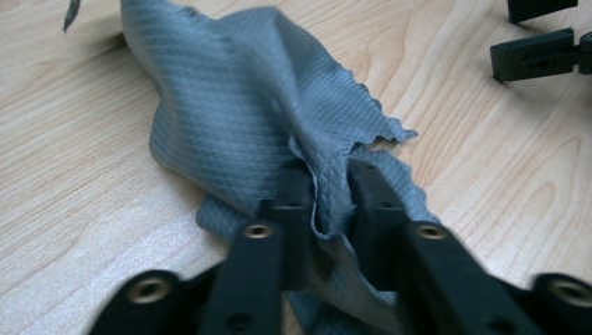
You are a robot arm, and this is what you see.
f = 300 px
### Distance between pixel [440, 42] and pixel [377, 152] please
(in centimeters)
Roughly 12.1 cm.

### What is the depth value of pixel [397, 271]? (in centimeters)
Roughly 7.6 cm.

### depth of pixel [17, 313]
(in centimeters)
Roughly 10.1 cm.

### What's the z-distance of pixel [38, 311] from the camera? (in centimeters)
Roughly 10.2 cm.

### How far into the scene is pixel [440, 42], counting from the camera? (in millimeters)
Roughly 212 mm.

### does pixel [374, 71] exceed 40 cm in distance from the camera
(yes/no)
No.

